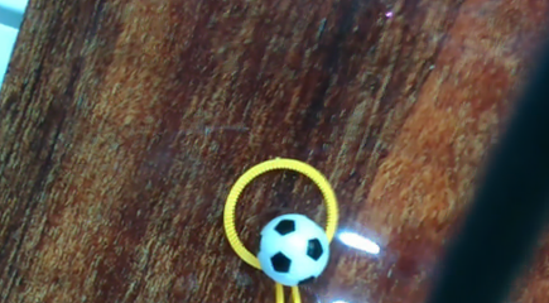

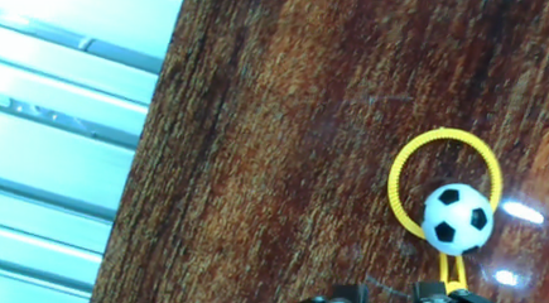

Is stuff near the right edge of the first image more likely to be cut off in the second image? yes
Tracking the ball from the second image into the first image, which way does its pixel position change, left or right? left
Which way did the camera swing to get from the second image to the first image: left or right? right
